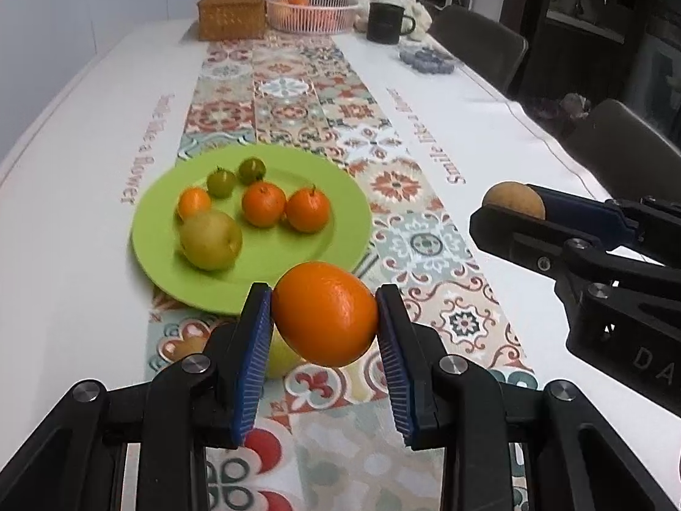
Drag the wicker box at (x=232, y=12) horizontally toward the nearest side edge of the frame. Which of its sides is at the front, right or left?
left

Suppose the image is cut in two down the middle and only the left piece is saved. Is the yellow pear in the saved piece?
yes

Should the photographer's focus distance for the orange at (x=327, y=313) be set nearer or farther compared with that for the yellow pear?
nearer

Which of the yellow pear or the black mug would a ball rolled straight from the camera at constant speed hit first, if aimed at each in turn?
the yellow pear

